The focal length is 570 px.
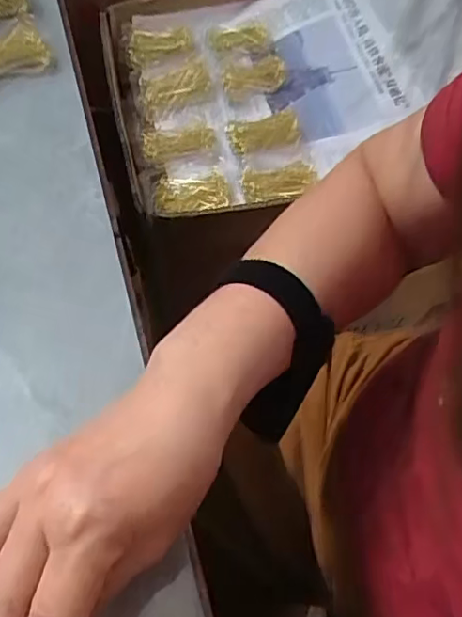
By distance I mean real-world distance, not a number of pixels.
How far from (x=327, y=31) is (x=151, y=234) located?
1.120 ft

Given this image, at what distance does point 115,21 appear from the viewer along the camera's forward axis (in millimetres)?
669

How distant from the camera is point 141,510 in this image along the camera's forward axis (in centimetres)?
21.8

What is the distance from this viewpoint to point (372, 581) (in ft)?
1.20

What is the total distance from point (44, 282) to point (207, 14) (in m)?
0.47

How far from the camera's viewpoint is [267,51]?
64.9 cm

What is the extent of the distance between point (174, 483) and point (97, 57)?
0.71m

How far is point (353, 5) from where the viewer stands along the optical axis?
66.6 centimetres

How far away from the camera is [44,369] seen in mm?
329

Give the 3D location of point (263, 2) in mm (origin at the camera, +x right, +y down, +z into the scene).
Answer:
(39, -368, 693)

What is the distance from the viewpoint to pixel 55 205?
39.5cm

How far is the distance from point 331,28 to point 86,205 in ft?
1.38

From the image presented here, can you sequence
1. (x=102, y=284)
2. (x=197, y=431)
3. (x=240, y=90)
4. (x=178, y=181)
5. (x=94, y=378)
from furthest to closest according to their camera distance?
(x=240, y=90) > (x=178, y=181) > (x=102, y=284) > (x=94, y=378) > (x=197, y=431)

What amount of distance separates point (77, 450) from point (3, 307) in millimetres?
151

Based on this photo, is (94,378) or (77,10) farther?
(77,10)

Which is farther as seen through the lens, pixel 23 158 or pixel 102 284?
pixel 23 158

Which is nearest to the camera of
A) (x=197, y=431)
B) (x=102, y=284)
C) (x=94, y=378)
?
(x=197, y=431)

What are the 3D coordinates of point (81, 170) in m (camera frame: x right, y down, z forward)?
(-0.108, -0.099, 0.414)

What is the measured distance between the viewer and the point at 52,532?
0.21m

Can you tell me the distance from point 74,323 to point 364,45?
0.48 meters

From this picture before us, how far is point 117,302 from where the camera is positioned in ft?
1.17

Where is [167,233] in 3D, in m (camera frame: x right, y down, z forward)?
(-0.056, -0.066, 0.508)

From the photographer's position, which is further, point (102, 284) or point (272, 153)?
point (272, 153)
